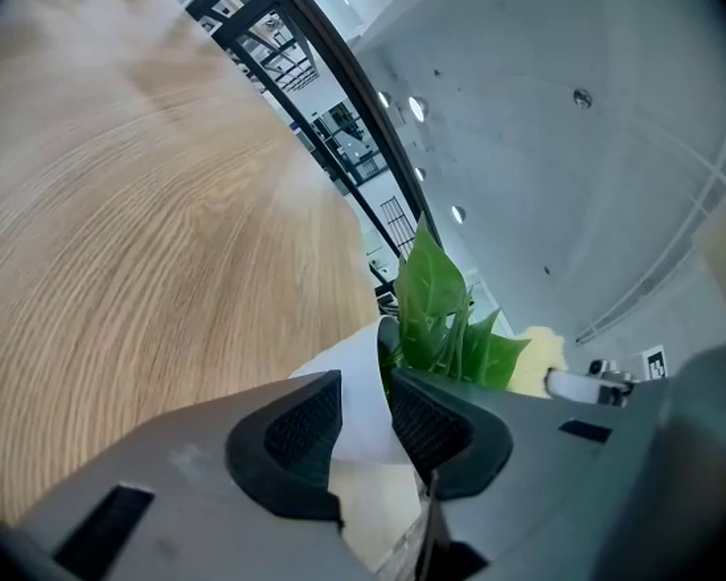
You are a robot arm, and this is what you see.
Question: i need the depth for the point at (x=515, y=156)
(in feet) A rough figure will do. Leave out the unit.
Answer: 9

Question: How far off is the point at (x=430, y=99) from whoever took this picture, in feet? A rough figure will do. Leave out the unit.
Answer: 12

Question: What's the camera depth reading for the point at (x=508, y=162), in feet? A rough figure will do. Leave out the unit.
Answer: 10

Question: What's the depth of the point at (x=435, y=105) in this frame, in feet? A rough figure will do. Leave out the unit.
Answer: 12

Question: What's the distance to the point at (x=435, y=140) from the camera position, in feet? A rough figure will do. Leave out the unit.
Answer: 17

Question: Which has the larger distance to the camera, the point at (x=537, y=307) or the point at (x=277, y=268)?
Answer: point at (x=537, y=307)

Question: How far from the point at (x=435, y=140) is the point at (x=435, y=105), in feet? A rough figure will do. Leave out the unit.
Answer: 5

